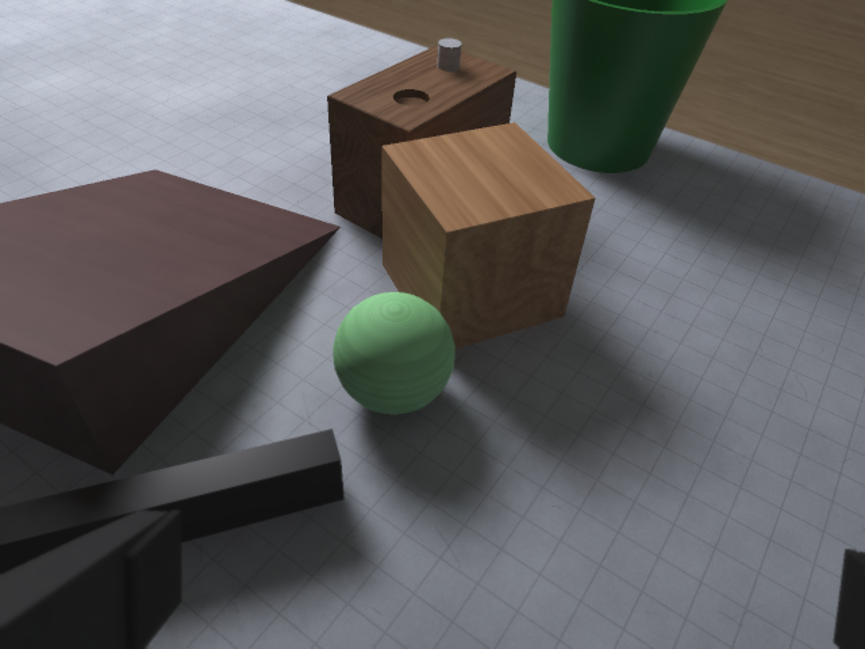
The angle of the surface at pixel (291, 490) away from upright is 0°.
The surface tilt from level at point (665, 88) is 81°.
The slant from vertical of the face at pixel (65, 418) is 0°.
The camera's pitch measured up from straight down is 46°.
